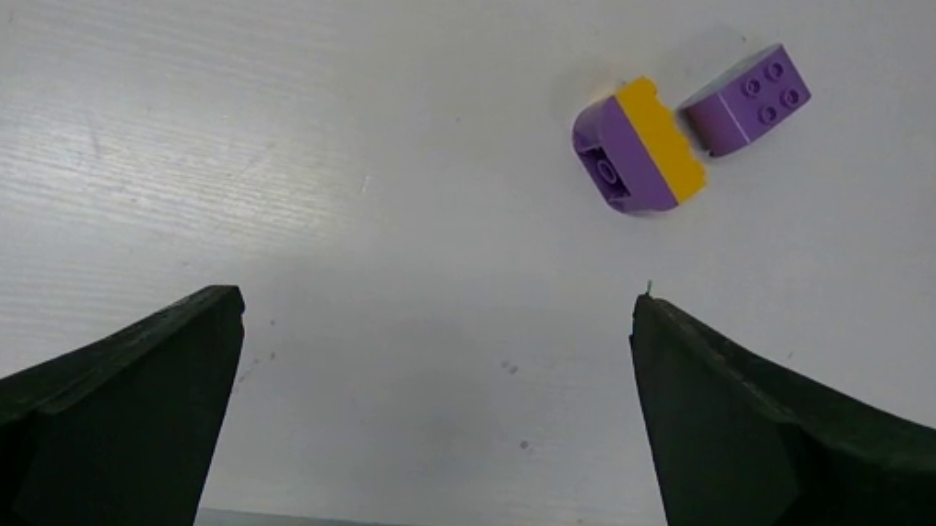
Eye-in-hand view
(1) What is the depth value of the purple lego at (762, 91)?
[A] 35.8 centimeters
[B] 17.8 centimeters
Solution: A
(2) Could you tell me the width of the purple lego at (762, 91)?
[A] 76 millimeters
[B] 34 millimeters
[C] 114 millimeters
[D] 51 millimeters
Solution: B
